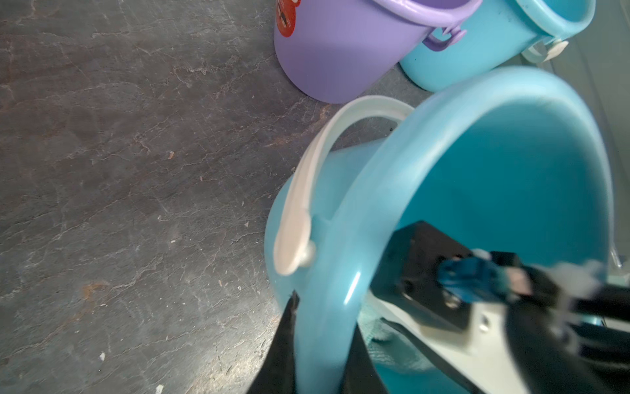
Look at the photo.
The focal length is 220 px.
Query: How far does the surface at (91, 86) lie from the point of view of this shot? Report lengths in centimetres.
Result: Somewhere near 23.5 cm.
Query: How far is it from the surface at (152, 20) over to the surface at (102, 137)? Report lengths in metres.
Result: That's roughly 0.149 m.
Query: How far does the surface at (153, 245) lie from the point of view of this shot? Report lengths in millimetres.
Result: I'd say 232 mm.
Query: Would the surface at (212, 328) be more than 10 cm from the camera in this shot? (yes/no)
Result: yes
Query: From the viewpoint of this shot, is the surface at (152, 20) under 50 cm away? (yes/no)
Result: yes
